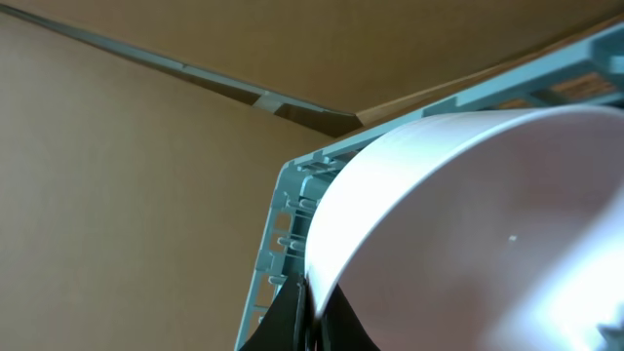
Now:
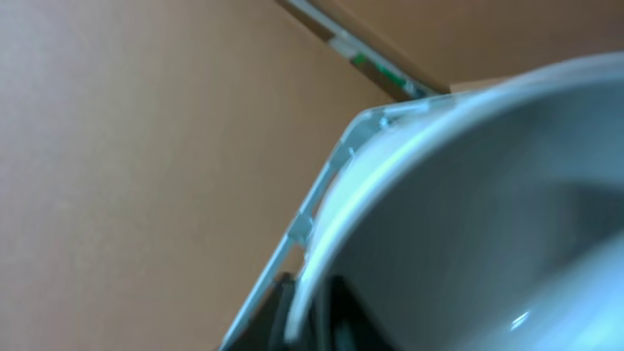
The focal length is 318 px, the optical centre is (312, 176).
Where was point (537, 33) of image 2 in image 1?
[379, 81]
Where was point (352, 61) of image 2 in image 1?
[277, 114]
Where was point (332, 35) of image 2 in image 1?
[258, 96]
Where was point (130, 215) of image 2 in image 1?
[131, 291]
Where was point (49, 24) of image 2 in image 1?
[30, 162]
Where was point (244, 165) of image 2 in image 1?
[213, 222]
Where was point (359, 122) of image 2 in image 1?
[284, 169]
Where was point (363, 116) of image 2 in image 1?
[284, 168]
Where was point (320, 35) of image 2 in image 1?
[245, 103]
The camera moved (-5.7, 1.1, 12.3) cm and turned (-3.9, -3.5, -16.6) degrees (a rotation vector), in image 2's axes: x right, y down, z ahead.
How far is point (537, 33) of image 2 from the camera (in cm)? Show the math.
Same point in image 1: (379, 81)
Lens distortion: small
With the camera's turn undone = (379, 81) rotated by (3.9, 3.5, 16.6) degrees = (430, 82)
Disparity in x = 430 - 537 = -107 px
Pixels from centre = 430 - 312 = 118 px
Depth = (focal length × move right - pixels from centre × move ahead) / disparity = (318 × (-5.7) - 118 × 12.3) / (-107) = (-1812.6 - 1451.4) / (-107) = -3264 / (-107) = 30.5 cm
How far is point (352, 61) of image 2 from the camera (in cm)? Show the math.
Same point in image 1: (277, 114)
Lens distortion: small
With the camera's turn undone = (277, 114) rotated by (3.9, 3.5, 16.6) degrees = (318, 87)
Disparity in x = 318 - 352 = -34 px
Pixels from centre = 318 - 312 = 6 px
Depth = (focal length × move right - pixels from centre × move ahead) / disparity = (318 × (-5.7) - 6 × 12.3) / (-34) = (-1812.6 - 73.8) / (-34) = -1886.4 / (-34) = 55.5 cm
